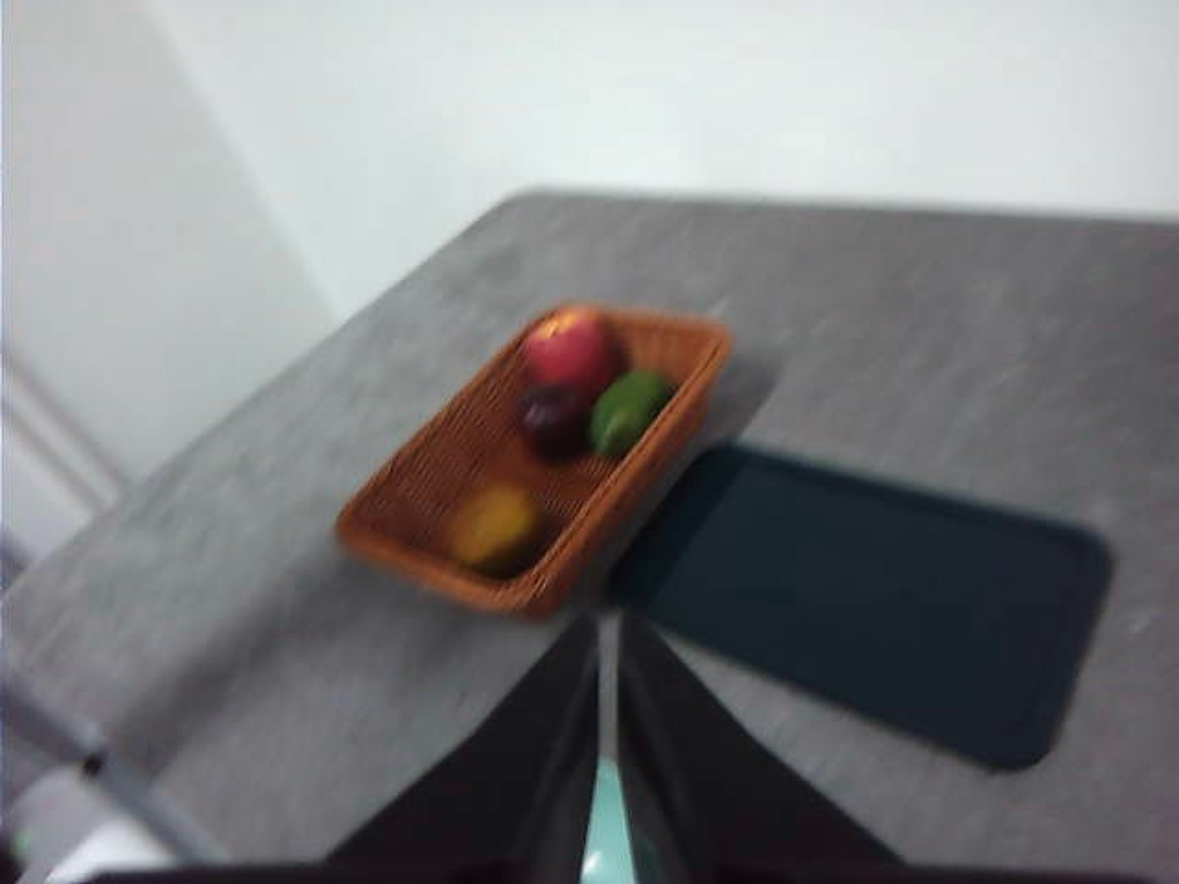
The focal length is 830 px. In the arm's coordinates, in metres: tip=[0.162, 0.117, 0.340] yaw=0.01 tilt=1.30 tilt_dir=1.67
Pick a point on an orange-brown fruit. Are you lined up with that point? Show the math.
Orange-brown fruit: at (494, 525)
Where the gripper would land, going straight down: below the image
Error right in the image ≈ -0.155 m
Error up in the image ≈ 0.320 m
Image right, in the arm's axes = (cos(yaw), sin(yaw)) = (cos(0.01), sin(0.01)) = (1.000, 0.010)
Image up, in the arm's axes = (-sin(yaw), cos(yaw)) = (-0.010, 1.000)
Move = error right · image right + error up · image up = -0.155 · (1.000, 0.010) + 0.320 · (-0.010, 1.000) = (-0.158, 0.318) m
Goal = tip + move = (0.162, 0.117) + (-0.158, 0.318) = (0.004, 0.435) m
Distance to move = √((-0.158)² + 0.318²) = 0.355 m
Lined up (within 0.02 m)? 0.355 ≥ 0.02, so no
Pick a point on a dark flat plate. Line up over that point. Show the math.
Dark flat plate: at (866, 597)
Where the gripper would land, going straight down: below the image
Error right in the image ≈ 0.065 m
Error up in the image ≈ 0.252 m
Image right, in the arm's axes = (cos(yaw), sin(yaw)) = (cos(0.01), sin(0.01)) = (1.000, 0.010)
Image up, in the arm's axes = (-sin(yaw), cos(yaw)) = (-0.010, 1.000)
Move = error right · image right + error up · image up = 0.065 · (1.000, 0.010) + 0.252 · (-0.010, 1.000) = (0.062, 0.253) m
Goal = tip + move = (0.162, 0.117) + (0.062, 0.253) = (0.224, 0.370) m
Distance to move = √(0.062² + 0.253²) = 0.260 m
Already lined up (within 0.02 m)? 0.260 ≥ 0.02, so no
